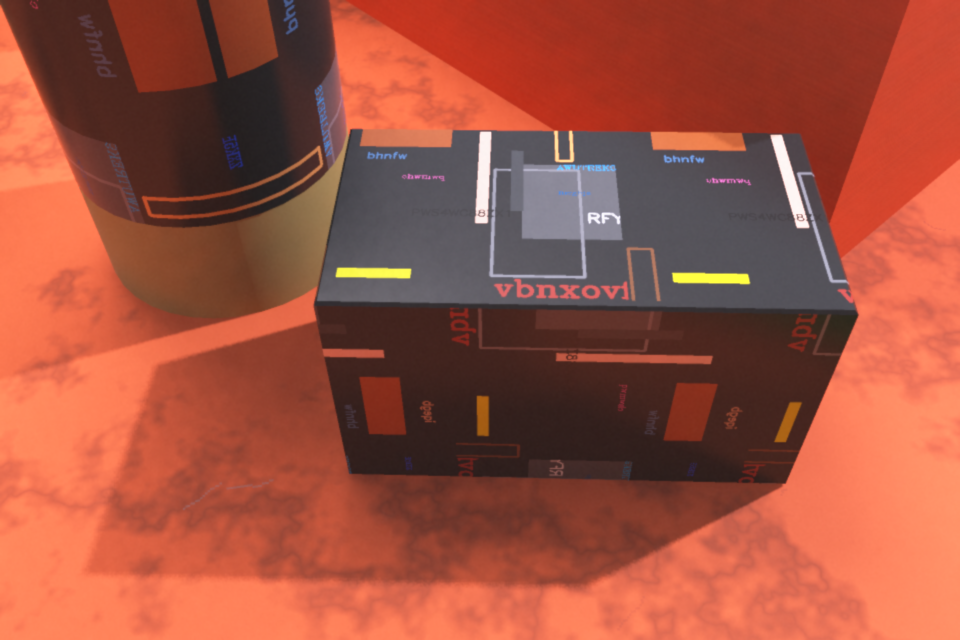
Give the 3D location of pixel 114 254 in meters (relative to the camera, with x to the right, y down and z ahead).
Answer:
(-0.118, -0.021, 0.300)

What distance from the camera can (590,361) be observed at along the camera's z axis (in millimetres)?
222

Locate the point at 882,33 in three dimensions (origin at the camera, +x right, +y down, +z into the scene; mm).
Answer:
(105, -75, 244)

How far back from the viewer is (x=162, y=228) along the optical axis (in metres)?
0.28

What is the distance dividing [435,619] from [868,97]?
18.2 centimetres

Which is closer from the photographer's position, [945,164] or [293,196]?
[293,196]

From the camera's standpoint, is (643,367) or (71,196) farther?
(71,196)

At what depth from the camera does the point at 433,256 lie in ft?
0.72

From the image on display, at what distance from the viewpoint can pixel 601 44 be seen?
32.5cm

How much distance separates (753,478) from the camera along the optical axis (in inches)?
10.14

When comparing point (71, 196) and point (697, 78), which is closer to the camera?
point (697, 78)

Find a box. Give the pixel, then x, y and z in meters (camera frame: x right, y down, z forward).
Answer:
(579, 304), at (0.022, -0.003, 0.209)

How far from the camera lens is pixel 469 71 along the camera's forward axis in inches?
15.46

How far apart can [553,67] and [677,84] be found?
0.06m

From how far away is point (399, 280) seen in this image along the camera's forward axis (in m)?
0.21

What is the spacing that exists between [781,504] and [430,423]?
99 mm

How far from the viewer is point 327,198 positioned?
297 millimetres

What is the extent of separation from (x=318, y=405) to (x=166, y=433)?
0.147 feet
